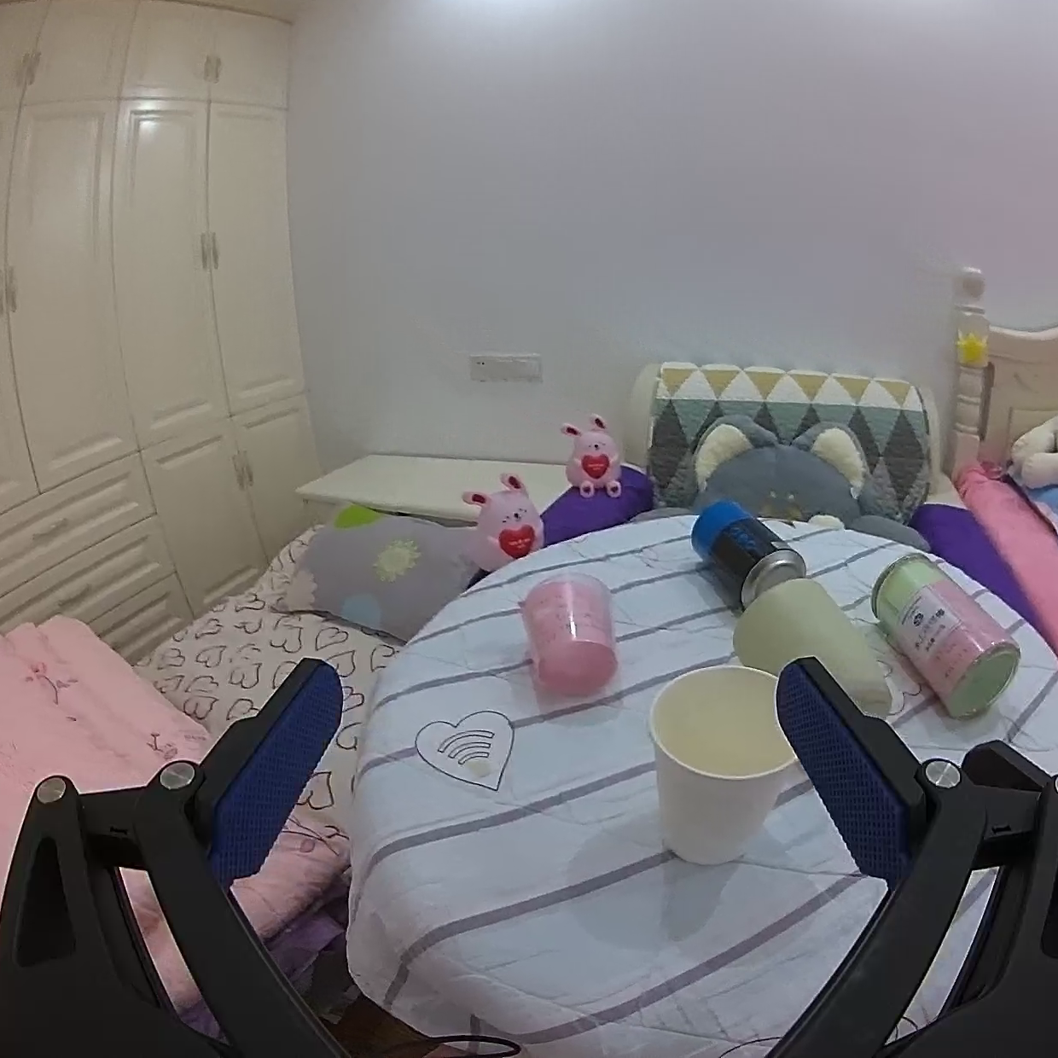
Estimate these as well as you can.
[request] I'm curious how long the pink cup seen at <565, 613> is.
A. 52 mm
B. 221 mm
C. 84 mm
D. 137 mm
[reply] C
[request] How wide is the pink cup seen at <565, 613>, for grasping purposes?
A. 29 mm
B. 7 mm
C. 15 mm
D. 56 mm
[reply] D
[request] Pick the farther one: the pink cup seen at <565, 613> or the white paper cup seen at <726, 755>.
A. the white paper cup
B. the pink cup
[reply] B
